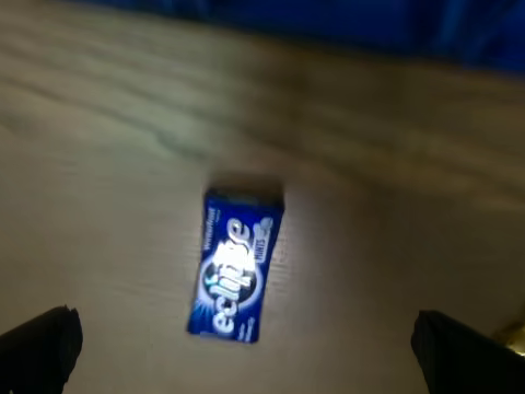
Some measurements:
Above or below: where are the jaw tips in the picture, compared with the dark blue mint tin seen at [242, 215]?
below

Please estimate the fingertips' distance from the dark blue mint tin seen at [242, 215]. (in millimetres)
approx. 70 mm

